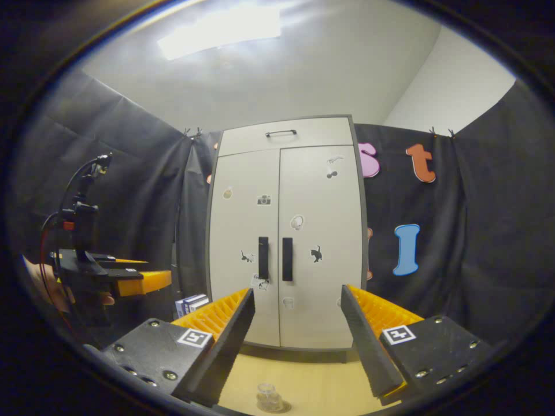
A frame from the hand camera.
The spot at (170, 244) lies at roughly 90 cm from the camera.
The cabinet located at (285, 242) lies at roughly 50 cm from the camera.
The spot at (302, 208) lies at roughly 54 cm from the camera.
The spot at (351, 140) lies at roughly 58 cm from the camera.
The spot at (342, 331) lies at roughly 42 cm from the camera.
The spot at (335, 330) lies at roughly 42 cm from the camera.
